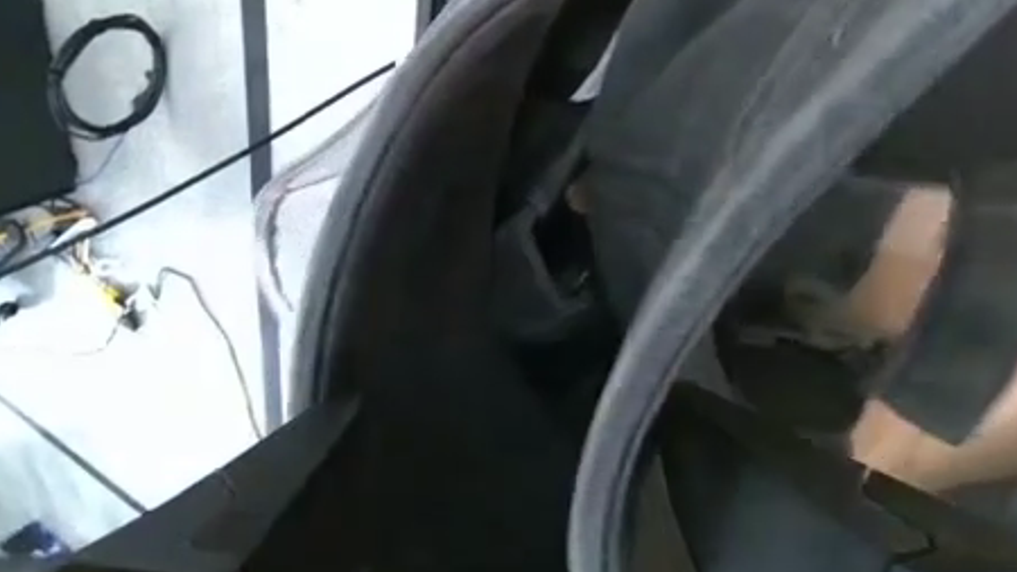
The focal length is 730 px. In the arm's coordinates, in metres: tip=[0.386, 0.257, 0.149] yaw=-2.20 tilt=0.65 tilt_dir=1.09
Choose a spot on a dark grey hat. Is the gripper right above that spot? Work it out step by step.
Dark grey hat: at (631, 444)
Where the gripper would land: (610, 343)
Gap right in the image ≈ 0.022 m
Gap up in the image ≈ 0.014 m (measured in the arm's xy plane; from this camera angle, the point appears below the landing spot)
Image right, in the arm's axes = (cos(yaw), sin(yaw)) = (cos(-2.20), sin(-2.20)) = (-0.589, -0.808)
Image up, in the arm's axes = (-sin(yaw), cos(yaw)) = (0.808, -0.589)
Move = gap right × image right + gap up × image up = 0.022 × (-0.589, -0.808) + 0.014 × (0.808, -0.589) = (-0.002, -0.026) m
Goal = tip + move = (0.386, 0.257) + (-0.002, -0.026) = (0.384, 0.231) m
Length of the move = √((-0.002)² + (-0.026)²) = 0.026 m
Lined up (within 0.02 m)? 0.026 ≥ 0.02, so no
